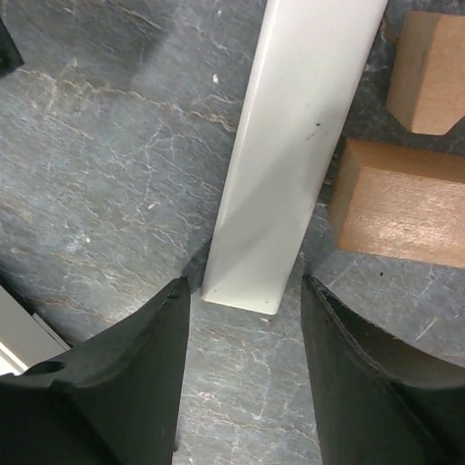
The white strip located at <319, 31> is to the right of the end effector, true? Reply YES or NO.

YES

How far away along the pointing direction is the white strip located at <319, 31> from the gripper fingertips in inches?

approximately 1.1 inches

